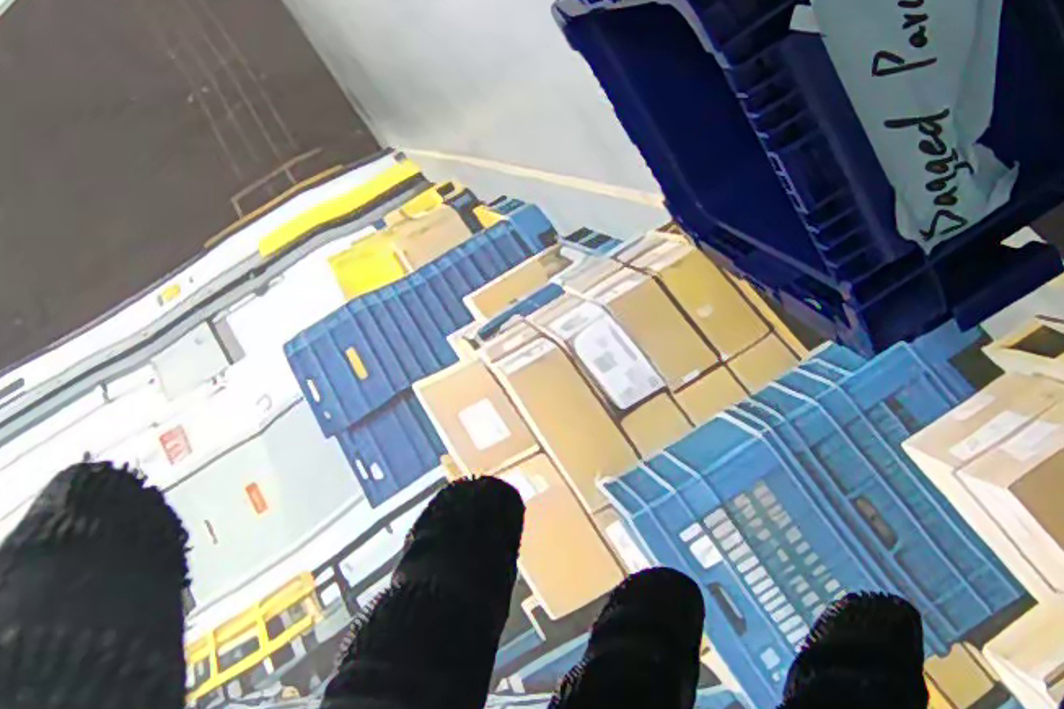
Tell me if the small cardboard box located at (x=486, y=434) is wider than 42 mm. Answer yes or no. Yes.
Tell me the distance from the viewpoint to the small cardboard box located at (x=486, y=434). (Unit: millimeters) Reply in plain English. Measured from the camera, the small cardboard box located at (x=486, y=434) is 598 mm away.
